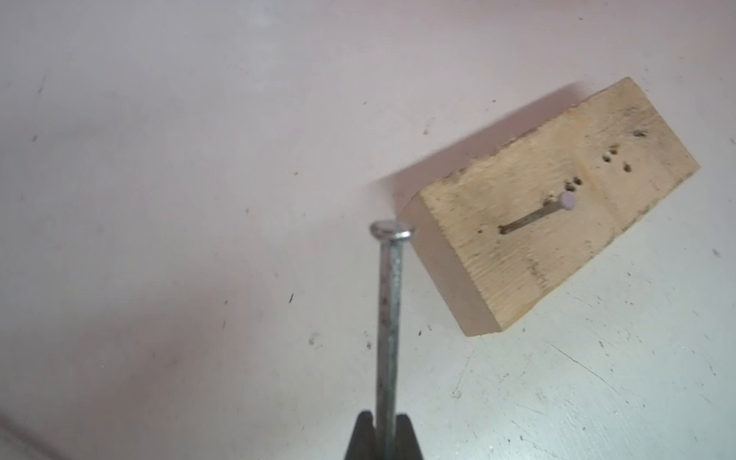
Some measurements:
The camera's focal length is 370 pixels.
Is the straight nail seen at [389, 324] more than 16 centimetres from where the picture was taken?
No

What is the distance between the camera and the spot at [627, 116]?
24.7 centimetres

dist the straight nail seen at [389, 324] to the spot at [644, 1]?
47.9 centimetres

